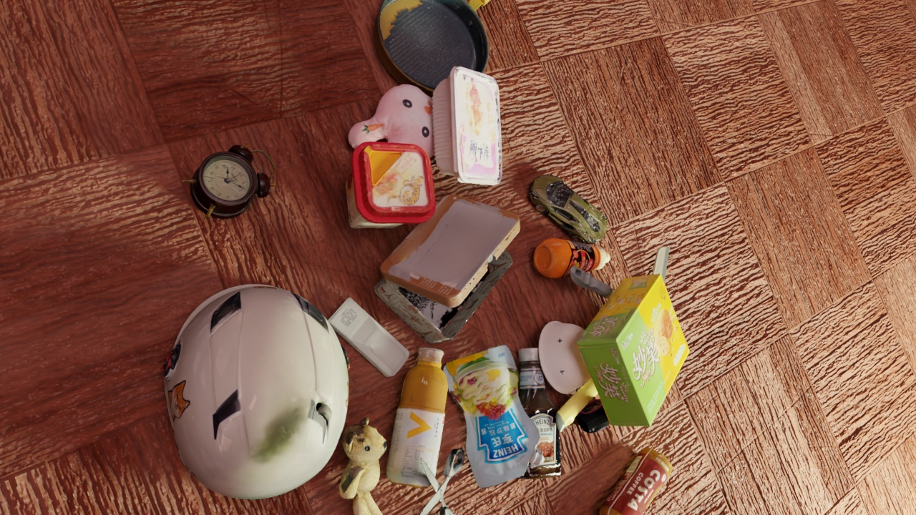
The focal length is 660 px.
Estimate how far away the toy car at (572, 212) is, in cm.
113.5
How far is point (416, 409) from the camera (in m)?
0.885
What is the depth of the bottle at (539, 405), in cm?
101.5
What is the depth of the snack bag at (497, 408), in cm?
96.8
